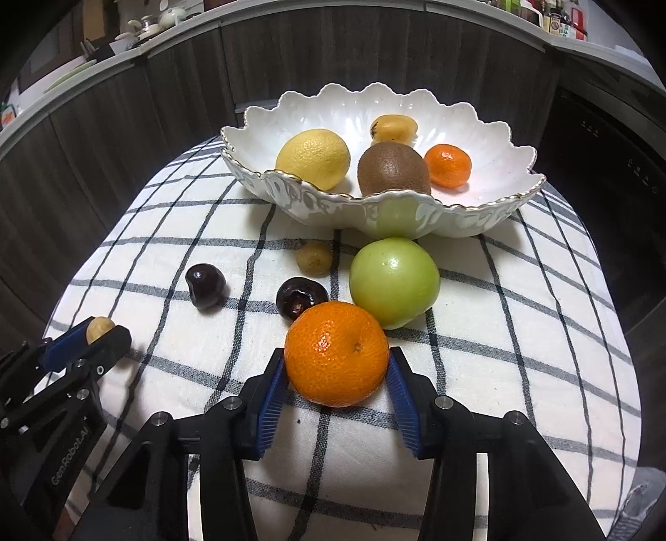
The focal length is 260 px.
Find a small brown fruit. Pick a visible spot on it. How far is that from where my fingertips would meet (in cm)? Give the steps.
Where the fingertips would meet: at (339, 357), depth ≈ 12.9 cm
Small brown fruit: at (314, 258), depth ≈ 15.7 cm
Forward = object depth − fingertip depth = 15.7 − 12.9 = 2.8 cm
Right of the fingertips ≈ -1.5 cm
Down from the fingertips ≈ -5.3 cm
Straight-line distance = √(forward² + right² + down²) = √(2.8² + (-1.5)² + (-5.3)²) = 6.2 cm
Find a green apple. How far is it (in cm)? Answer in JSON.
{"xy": [395, 281], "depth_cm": 11.7}
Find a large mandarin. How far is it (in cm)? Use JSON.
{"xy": [337, 353], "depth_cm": 9.6}
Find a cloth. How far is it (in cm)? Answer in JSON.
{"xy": [499, 312], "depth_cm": 14.8}
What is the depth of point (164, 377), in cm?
12.4
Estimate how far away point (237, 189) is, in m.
0.235
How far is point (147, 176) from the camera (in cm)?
75.0
